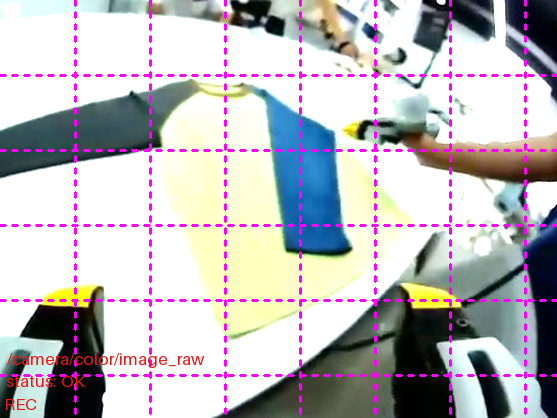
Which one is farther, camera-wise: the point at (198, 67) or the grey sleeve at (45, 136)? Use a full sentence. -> Between the point at (198, 67) and the grey sleeve at (45, 136), the greater distance from the camera belongs to the point at (198, 67).
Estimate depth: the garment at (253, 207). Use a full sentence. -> The camera's distance to the garment at (253, 207) comes out to 30.7 cm.
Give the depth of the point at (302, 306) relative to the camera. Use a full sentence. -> The depth of the point at (302, 306) is 24.7 cm.
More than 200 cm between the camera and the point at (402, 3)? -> Yes
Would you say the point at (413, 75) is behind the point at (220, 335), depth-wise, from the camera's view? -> Yes
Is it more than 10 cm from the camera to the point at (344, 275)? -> Yes
